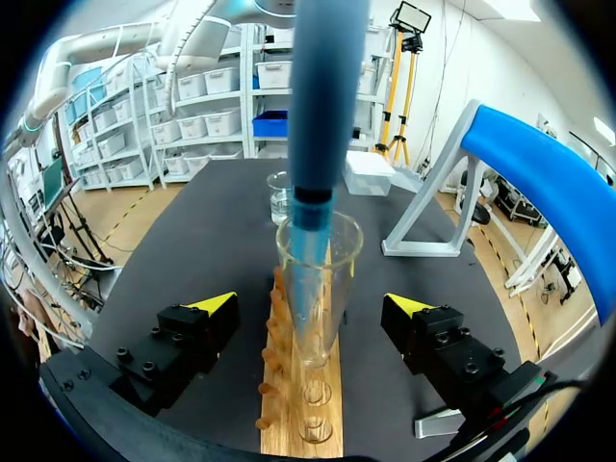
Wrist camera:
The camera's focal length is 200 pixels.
Query: Give me the depth of the spot at (182, 176).
Result: The spot at (182, 176) sits about 1899 mm away.
Query: Give me the depth of the spot at (233, 359).
Result: The spot at (233, 359) sits about 183 mm away.
Query: Give me the depth of the spot at (469, 252).
Result: The spot at (469, 252) sits about 326 mm away.
Query: Give me the depth of the spot at (393, 180).
Result: The spot at (393, 180) sits about 454 mm away.
Query: Give me the depth of the spot at (380, 225).
Result: The spot at (380, 225) sits about 382 mm away.
Query: Give me the depth of the spot at (376, 89).
Result: The spot at (376, 89) sits about 1613 mm away.
Query: Find the depth of the spot at (384, 234).
Result: 363 mm or so.
Query: In three-dimensional space, how far apart are the spot at (233, 359) and the spot at (380, 225)?
Result: It's about 336 mm.
